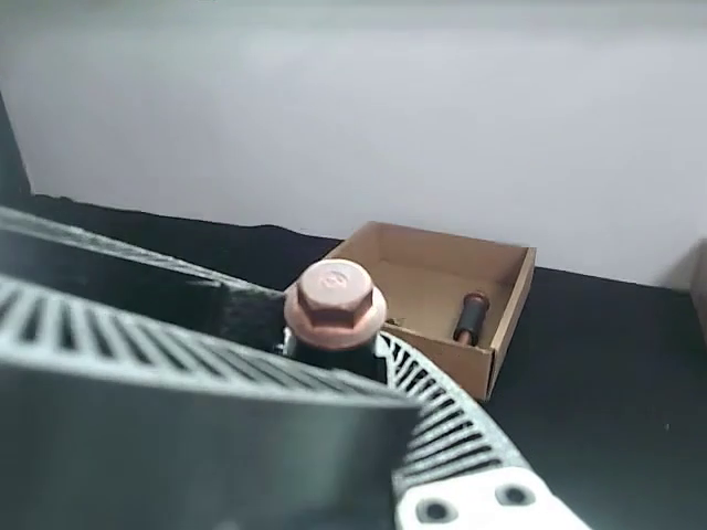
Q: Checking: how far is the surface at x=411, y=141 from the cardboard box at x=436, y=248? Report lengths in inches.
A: 4.0 in
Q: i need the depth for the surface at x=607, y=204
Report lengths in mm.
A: 423 mm
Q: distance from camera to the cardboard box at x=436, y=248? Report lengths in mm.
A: 454 mm
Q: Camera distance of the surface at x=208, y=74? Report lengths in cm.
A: 50.9 cm
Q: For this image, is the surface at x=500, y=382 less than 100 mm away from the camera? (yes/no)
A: no
